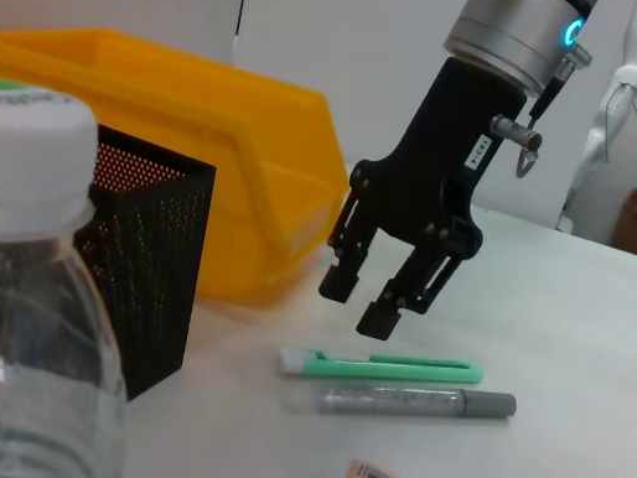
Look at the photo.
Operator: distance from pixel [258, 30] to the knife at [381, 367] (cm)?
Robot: ~54.9 cm
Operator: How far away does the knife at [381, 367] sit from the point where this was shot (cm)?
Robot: ~41.5 cm
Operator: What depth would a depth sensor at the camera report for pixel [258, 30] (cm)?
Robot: ~85.8 cm
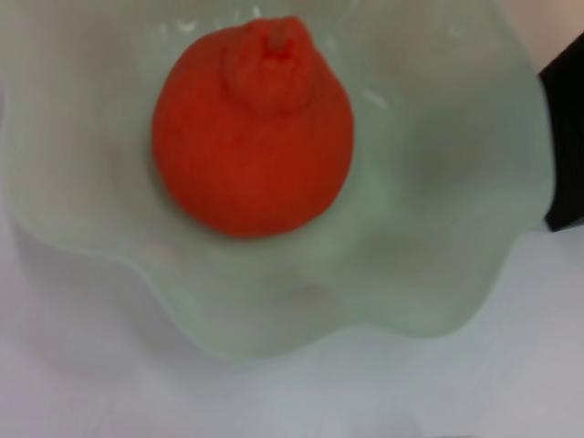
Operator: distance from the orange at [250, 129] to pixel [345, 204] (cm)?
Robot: ~7.7 cm
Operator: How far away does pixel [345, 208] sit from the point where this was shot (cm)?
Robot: ~24.9 cm
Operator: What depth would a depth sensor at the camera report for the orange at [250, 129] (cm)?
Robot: ~18.8 cm
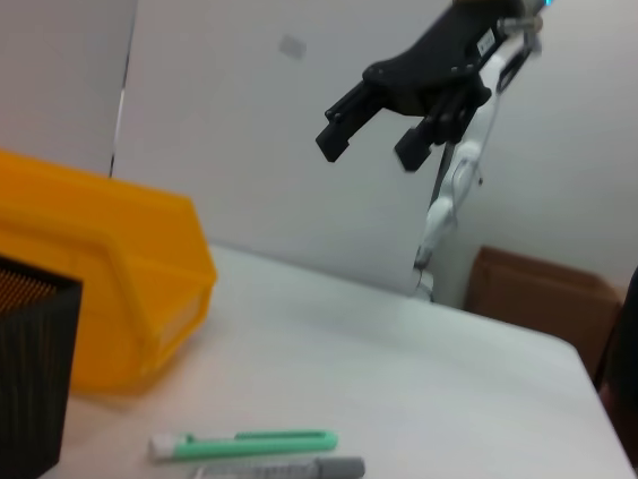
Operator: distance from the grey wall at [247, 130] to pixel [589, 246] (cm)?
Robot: ~229.4 cm
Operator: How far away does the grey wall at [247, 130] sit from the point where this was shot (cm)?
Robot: ~85.4 cm
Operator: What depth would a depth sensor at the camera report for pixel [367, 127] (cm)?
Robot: ~83.3 cm
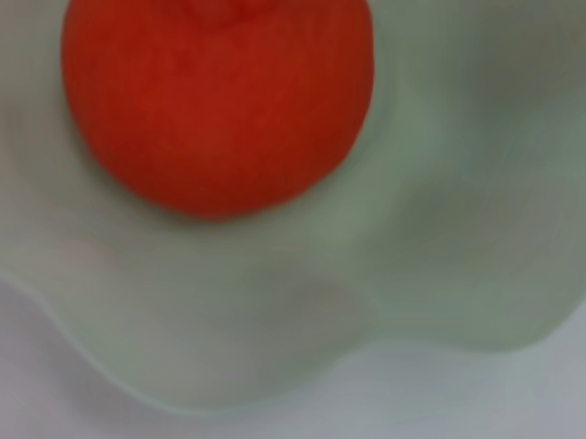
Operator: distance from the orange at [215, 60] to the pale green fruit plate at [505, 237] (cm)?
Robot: ~8.2 cm
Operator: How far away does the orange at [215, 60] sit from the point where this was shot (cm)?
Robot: ~16.8 cm
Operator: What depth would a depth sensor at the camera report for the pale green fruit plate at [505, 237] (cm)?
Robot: ~19.0 cm
